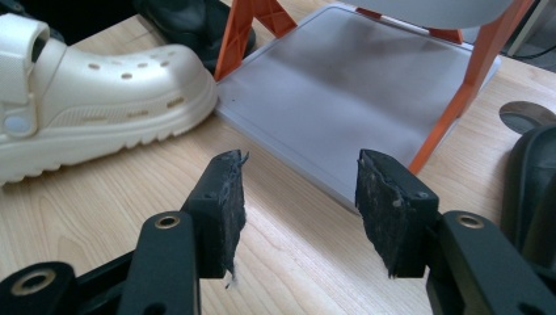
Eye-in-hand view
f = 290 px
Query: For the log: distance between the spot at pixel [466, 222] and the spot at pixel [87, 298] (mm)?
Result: 88 mm
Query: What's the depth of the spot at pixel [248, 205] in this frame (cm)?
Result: 24.9 cm
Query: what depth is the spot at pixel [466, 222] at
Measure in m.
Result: 0.068 m
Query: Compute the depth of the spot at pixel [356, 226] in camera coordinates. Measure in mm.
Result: 228 mm
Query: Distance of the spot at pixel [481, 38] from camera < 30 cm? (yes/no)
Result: yes
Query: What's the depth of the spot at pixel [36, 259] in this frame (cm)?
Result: 24.0 cm
